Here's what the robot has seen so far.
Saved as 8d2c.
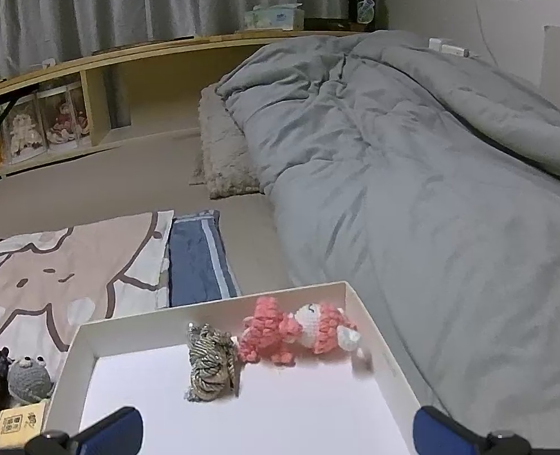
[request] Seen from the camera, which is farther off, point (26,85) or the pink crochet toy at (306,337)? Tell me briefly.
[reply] Point (26,85) is the more distant one.
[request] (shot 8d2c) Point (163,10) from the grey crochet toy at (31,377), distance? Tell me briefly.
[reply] Straight line: 136.3 cm.
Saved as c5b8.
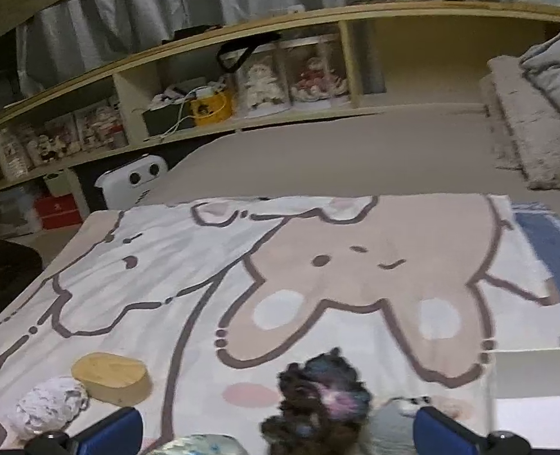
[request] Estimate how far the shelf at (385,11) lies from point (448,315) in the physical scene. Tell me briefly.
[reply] My estimate is 86.1 cm.
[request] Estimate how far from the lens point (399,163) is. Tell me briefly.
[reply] Looks like 78.9 cm.
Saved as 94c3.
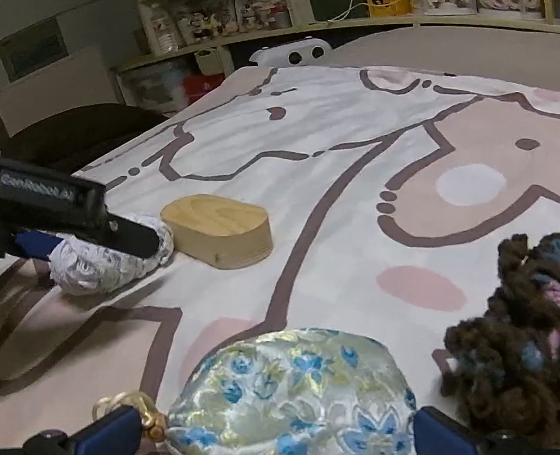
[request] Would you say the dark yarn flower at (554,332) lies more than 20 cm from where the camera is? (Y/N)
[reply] N
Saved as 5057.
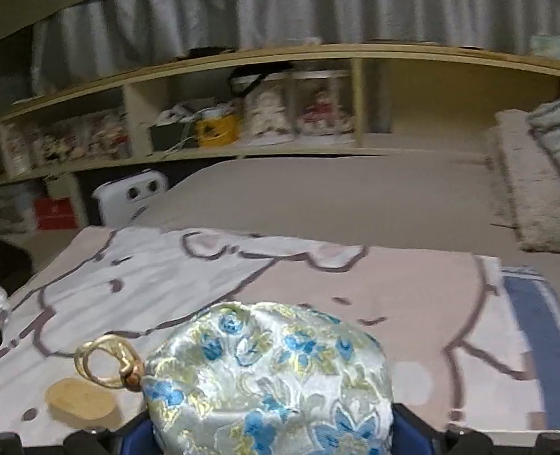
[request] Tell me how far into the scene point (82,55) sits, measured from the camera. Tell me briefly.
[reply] Close to 153.2 cm.
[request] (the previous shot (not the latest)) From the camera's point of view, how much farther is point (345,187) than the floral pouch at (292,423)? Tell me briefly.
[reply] It's 18.7 cm farther away.
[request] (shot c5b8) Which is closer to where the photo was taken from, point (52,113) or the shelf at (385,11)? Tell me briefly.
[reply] It's the shelf at (385,11).
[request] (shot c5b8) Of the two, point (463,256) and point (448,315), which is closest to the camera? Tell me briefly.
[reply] The nearer one is point (448,315).
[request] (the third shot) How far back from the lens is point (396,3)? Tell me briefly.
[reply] I'd say 100.6 cm.
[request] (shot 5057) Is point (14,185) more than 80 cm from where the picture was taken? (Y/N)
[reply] Y
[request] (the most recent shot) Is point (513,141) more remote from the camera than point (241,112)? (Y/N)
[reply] N
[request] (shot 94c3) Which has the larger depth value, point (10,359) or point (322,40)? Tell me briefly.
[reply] Point (322,40) is deeper.
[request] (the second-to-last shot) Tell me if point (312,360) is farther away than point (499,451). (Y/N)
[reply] Y
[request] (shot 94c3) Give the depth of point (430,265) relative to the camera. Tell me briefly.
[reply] Roughly 22.1 cm.
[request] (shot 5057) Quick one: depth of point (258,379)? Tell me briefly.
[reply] 10.5 cm or so.
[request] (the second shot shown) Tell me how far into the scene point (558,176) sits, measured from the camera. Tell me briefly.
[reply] It's about 62.0 cm away.
